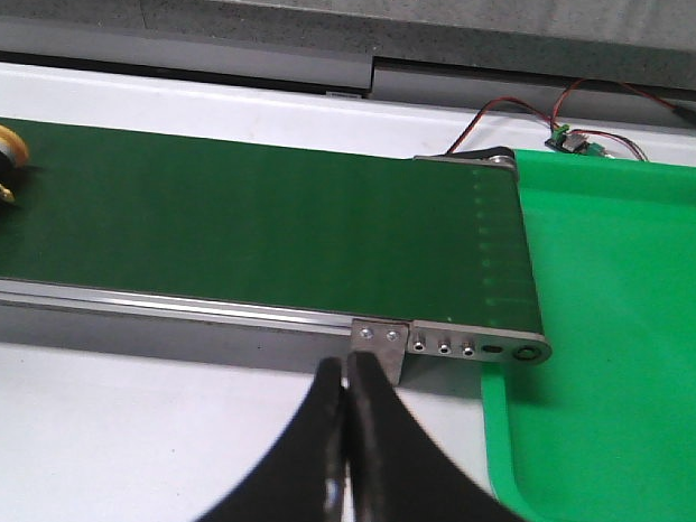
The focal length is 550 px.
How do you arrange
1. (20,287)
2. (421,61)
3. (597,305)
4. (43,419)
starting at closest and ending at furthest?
(20,287) → (43,419) → (597,305) → (421,61)

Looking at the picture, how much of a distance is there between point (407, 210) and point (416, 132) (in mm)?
166

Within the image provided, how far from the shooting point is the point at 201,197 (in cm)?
36.1

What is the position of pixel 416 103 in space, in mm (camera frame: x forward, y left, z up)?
(529, -66, 153)

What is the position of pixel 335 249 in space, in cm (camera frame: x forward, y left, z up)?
(34.0, 0.8, 0.7)

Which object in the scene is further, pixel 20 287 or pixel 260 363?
pixel 260 363

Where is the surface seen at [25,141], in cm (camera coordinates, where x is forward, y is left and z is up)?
(38.9, 22.7, 8.4)

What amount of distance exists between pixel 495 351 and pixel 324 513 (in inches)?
10.47

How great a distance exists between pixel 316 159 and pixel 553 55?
23.3 centimetres

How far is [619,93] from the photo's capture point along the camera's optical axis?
19.42 inches

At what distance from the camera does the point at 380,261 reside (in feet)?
1.10

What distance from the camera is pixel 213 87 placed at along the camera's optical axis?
534 millimetres

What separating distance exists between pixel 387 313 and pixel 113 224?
7.04 inches

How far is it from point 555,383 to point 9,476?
0.33 m

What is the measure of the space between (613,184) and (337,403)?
1.378 ft

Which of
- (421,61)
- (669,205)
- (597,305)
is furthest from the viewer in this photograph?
(421,61)

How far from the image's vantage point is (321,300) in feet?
1.04

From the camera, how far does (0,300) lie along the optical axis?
0.33 meters

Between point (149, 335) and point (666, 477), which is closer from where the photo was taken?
point (666, 477)

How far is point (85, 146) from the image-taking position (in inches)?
15.26

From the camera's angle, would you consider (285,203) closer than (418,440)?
No

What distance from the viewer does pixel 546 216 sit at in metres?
0.45

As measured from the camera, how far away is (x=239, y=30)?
482 mm
